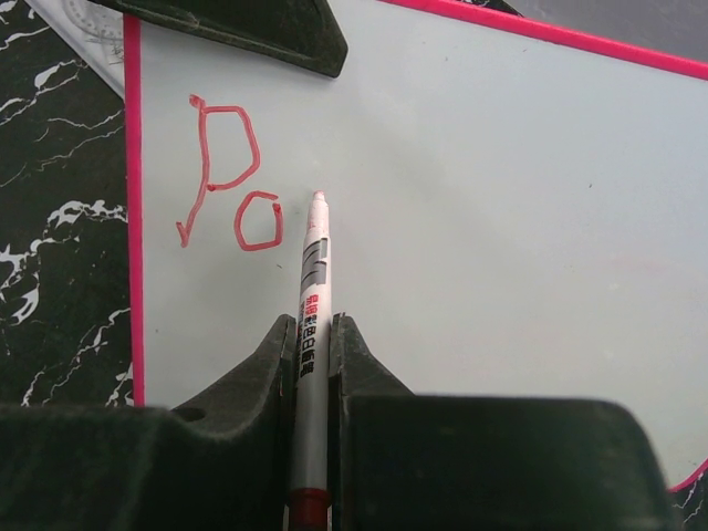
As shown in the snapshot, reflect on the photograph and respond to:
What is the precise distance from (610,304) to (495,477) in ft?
0.902

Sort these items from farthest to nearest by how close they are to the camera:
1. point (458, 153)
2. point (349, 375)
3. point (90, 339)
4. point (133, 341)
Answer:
point (90, 339) → point (133, 341) → point (458, 153) → point (349, 375)

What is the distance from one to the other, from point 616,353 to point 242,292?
8.90 inches

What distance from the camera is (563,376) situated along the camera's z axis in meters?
0.299

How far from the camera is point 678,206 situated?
239 millimetres

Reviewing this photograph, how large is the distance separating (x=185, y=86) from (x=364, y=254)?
10.7cm

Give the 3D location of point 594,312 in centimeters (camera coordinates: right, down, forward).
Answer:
(13.6, 2.7, 27.3)

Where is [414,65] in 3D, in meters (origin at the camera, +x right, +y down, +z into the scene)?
(0.023, -0.078, 0.188)

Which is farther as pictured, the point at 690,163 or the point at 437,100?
the point at 690,163

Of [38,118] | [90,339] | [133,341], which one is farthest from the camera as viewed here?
[38,118]

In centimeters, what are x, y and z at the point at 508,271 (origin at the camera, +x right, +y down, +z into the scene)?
(8.0, 0.3, 25.0)

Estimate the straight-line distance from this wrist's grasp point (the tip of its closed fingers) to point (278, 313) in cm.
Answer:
10.2

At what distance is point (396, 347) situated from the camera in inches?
10.61

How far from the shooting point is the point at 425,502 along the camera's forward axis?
0.099 ft

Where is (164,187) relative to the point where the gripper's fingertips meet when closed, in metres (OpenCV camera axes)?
(-0.069, -0.052, 0.053)

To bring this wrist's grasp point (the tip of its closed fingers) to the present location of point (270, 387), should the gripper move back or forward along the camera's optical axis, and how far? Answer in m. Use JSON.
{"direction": "back", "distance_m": 0.062}

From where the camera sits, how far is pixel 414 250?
0.236m

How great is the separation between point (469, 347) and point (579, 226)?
0.089 meters

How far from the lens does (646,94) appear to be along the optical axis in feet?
0.674

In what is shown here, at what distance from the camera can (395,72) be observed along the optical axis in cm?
18.8

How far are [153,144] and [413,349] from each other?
0.170m

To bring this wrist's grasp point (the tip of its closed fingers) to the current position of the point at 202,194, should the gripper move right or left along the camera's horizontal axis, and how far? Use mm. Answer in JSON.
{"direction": "left", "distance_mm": 54}

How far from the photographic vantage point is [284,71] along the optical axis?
0.183 meters

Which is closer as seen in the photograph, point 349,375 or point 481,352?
point 349,375

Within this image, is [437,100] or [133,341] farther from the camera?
[133,341]

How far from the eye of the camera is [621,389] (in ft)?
1.024
